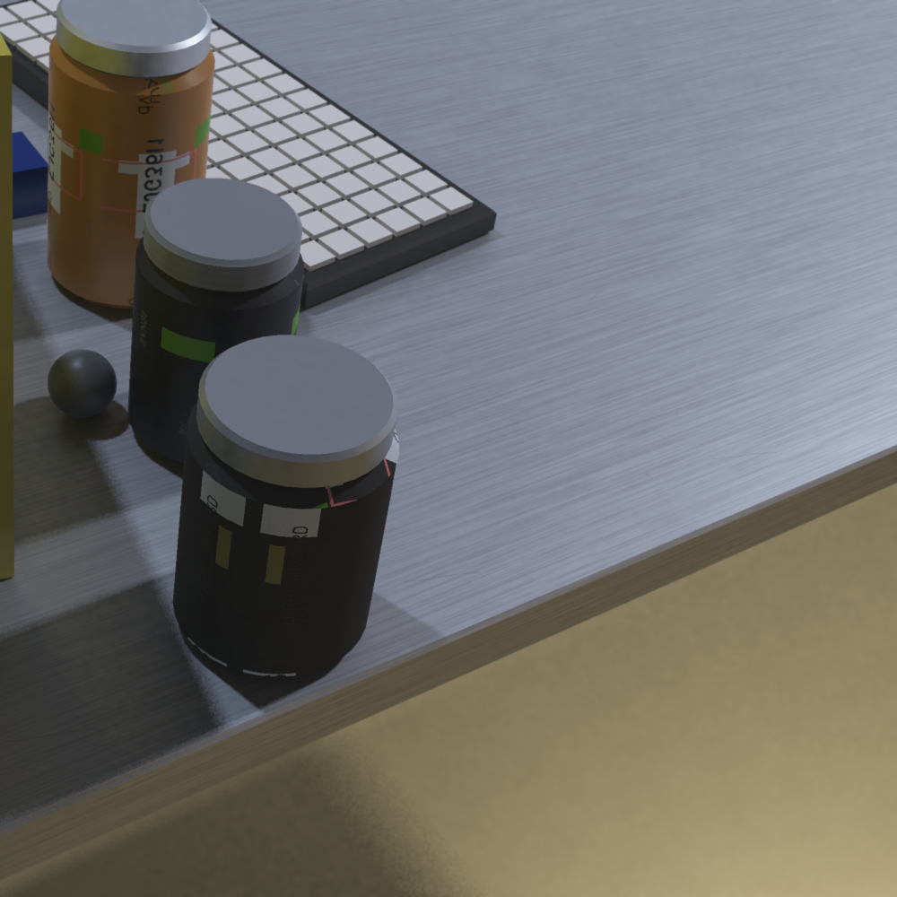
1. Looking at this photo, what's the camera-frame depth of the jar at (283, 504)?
0.566 meters
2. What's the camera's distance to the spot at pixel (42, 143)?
0.878 meters
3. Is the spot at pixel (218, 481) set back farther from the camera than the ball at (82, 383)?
Nope
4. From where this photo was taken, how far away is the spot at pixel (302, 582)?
0.590 meters
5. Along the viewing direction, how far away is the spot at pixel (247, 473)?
0.564 meters
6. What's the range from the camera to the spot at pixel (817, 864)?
1.572 meters
